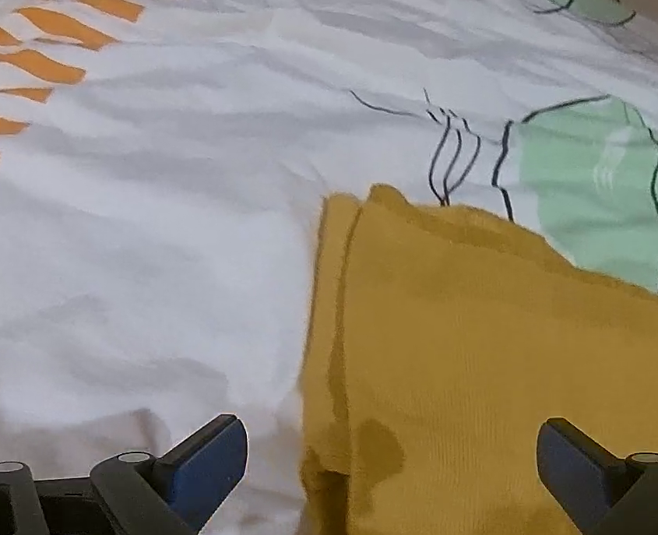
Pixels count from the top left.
Is the mustard-yellow knitted cloth at (556, 336) more in the foreground than the surface at (258, 466)? True or false?
false
Estimate the distance from the camera to the surface at (166, 372). Report lengths in centimeters. Just the number.
19.2
Estimate depth: the white bed sheet at (167, 211). Report lengths in centimeters. Just the number.
23.9
Along the viewing direction, how far away is the surface at (446, 198) in centimeters? Just the number.
29.9
Okay, the surface at (437, 426) versus the surface at (171, 190): which one's closer to the camera?
surface at (437, 426)
Estimate the distance that separates the surface at (166, 372) and the white bed sheet at (167, 211). Report lengths in centimeters. Just the number.
7.7
Could you check if the surface at (217, 164) is closer to the camera than 40 cm? True or false?
true
Checking: how far is the surface at (586, 227) from my camera right now in centimeters? Just the number.
31.5
